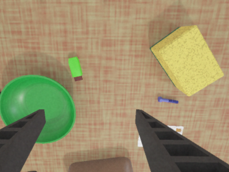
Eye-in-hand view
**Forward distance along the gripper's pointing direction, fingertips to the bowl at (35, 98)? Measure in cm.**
11.6 cm

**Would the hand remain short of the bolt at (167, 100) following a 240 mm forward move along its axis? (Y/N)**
N

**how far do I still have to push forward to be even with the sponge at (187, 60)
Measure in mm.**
76 mm

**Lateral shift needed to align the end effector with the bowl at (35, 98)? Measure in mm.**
114 mm to the left

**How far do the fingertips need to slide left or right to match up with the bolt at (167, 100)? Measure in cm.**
13.1 cm to the right

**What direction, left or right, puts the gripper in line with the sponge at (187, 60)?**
right

